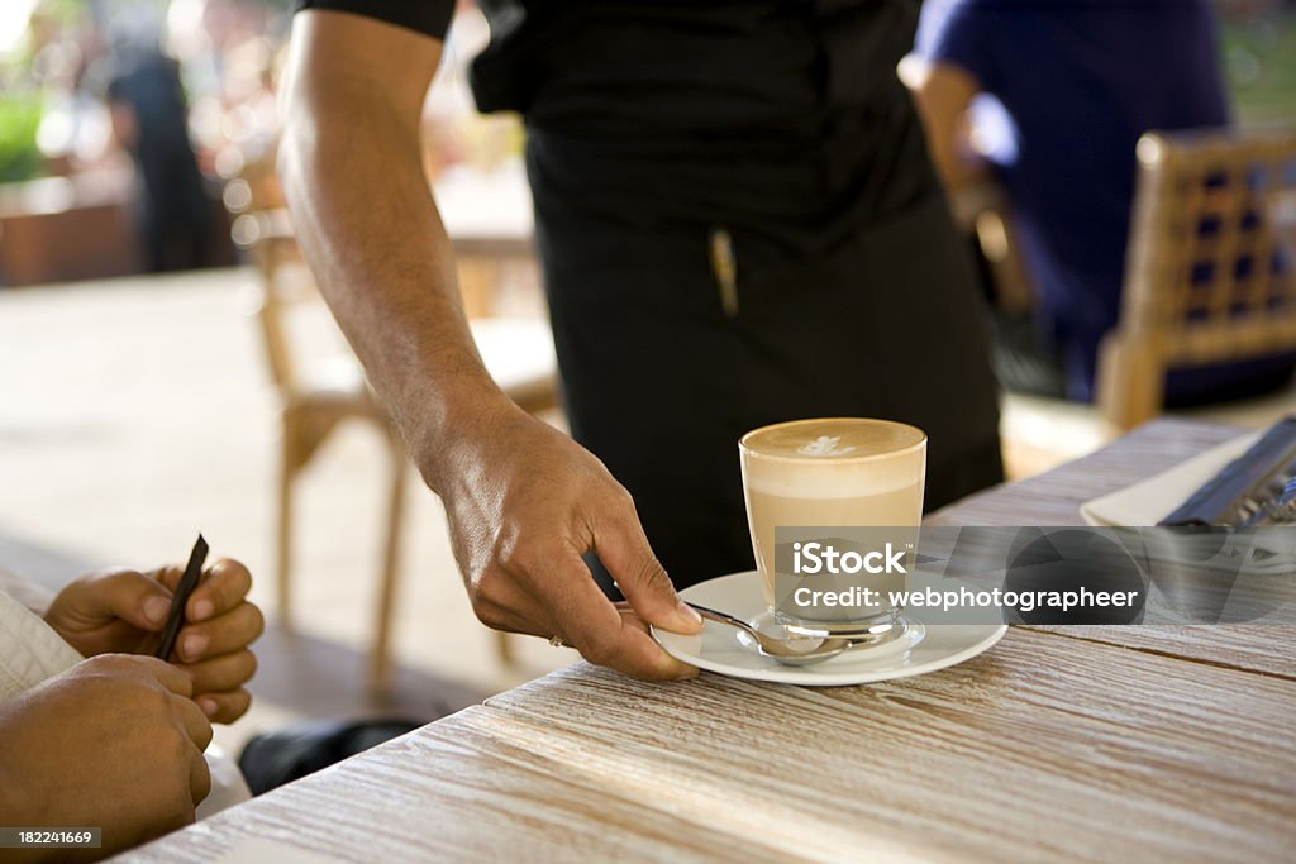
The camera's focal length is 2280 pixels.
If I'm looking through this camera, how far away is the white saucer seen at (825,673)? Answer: 38.5 inches
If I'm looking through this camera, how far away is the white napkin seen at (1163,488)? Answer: 46.7 inches
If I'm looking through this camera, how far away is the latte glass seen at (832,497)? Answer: 39.5 inches
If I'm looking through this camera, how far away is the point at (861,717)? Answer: 37.6 inches
